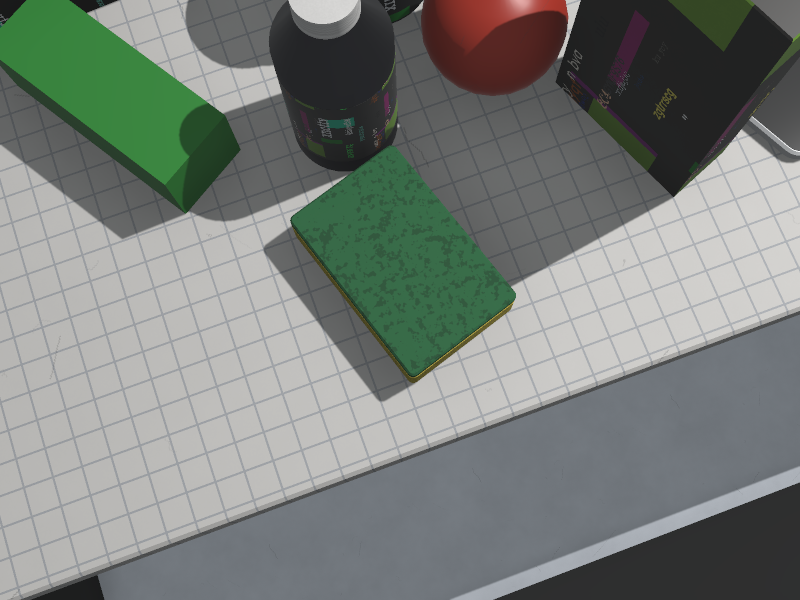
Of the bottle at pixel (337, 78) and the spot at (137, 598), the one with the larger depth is the spot at (137, 598).
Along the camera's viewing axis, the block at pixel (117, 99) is 49.9 centimetres out.
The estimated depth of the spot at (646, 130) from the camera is 50.1 centimetres.
